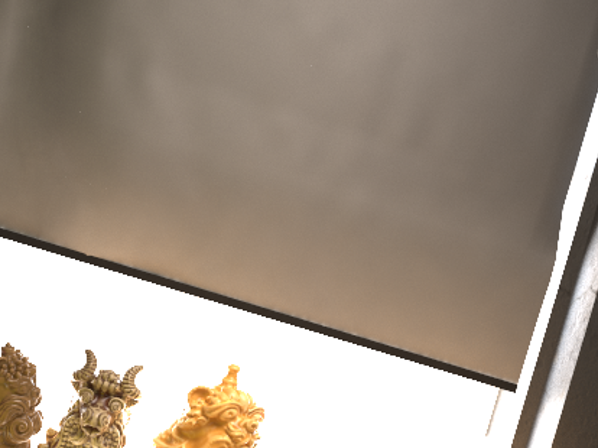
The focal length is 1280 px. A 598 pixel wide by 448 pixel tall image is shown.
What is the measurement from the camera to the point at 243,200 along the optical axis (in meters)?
4.17

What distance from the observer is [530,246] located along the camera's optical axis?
170 inches

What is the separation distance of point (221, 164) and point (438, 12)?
0.88 metres

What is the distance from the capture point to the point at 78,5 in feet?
13.4

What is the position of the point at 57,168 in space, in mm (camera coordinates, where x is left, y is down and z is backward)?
(781, -180, -4082)

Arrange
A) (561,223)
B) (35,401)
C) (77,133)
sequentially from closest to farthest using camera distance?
(35,401)
(77,133)
(561,223)

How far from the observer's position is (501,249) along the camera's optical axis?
4.30 m

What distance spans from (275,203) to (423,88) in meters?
0.63

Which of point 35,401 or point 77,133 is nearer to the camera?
point 35,401

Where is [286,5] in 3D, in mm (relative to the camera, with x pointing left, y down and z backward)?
(41, -718, -4189)

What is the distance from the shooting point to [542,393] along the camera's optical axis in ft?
14.2

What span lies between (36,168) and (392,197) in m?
1.17

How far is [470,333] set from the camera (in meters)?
4.29

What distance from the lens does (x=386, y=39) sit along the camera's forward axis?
4240 millimetres

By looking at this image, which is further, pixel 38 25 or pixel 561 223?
pixel 561 223

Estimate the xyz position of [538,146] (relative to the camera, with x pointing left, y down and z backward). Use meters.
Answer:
(-0.79, -0.26, -4.32)

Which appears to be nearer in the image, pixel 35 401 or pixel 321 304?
pixel 35 401

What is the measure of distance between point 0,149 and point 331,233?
1108 millimetres

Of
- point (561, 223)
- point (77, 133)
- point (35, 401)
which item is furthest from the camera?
point (561, 223)

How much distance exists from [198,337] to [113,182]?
2.24 feet

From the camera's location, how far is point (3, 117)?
159 inches

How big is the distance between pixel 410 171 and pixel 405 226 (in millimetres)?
183

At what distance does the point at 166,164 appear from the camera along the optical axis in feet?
13.5
